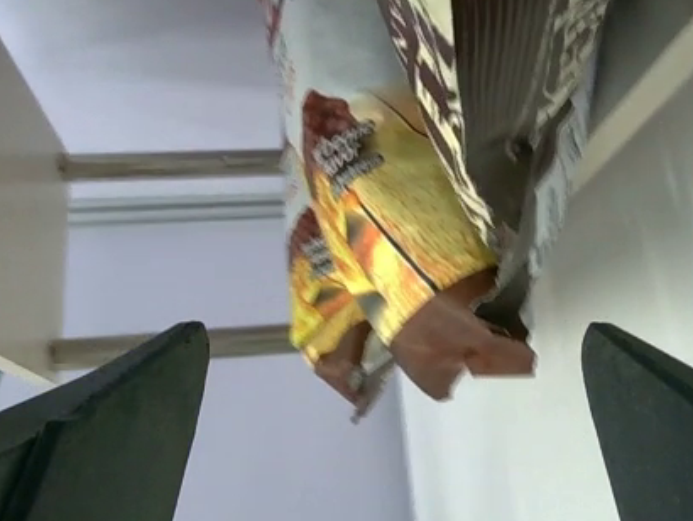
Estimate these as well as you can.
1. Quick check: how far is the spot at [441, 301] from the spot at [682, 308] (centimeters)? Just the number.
10.8
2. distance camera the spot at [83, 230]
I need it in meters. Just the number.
0.949
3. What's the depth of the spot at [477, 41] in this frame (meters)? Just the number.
0.134
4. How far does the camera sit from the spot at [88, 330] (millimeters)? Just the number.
908
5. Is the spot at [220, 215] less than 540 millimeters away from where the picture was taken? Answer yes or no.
no
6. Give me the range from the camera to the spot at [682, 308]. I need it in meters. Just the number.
0.272
